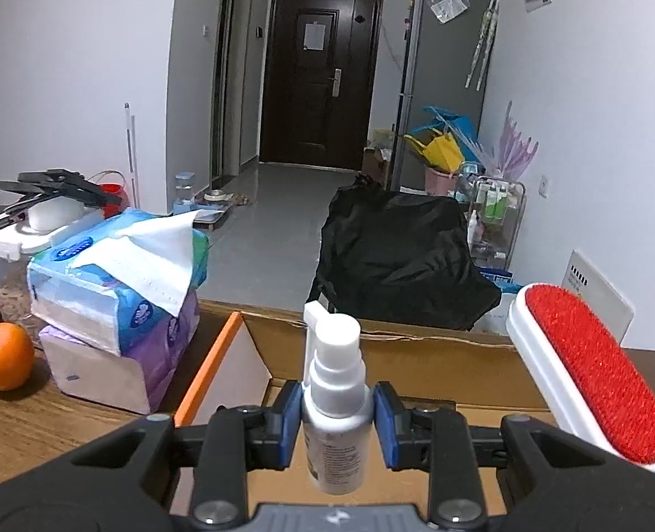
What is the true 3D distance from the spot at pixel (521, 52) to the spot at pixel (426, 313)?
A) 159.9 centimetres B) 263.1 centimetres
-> A)
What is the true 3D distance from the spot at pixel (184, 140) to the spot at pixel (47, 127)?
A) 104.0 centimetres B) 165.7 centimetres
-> A)
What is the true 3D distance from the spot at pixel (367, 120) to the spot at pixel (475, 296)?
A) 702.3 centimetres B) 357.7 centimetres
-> B)
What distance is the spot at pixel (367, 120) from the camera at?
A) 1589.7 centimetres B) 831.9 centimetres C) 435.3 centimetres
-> C)
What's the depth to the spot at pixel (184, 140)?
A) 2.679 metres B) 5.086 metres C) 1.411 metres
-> A)
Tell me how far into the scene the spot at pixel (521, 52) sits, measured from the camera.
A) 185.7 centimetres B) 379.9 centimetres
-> A)
